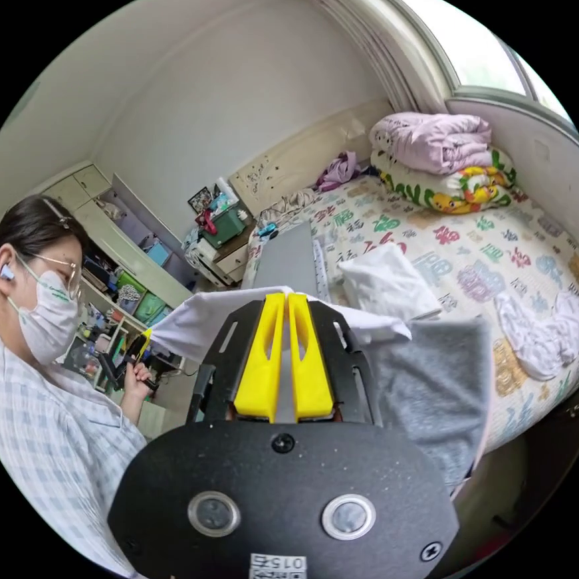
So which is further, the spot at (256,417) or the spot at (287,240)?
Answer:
the spot at (287,240)
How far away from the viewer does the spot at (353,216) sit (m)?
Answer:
1.10 m
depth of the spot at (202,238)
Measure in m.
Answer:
2.09 m
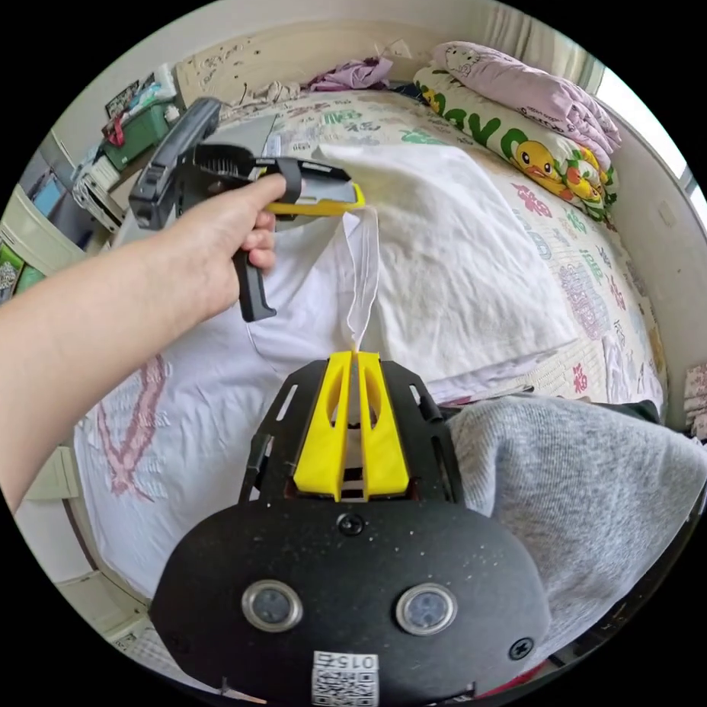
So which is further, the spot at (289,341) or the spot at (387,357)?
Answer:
the spot at (289,341)
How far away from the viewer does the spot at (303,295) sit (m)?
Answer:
0.22 m
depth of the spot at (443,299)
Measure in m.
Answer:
0.19 m
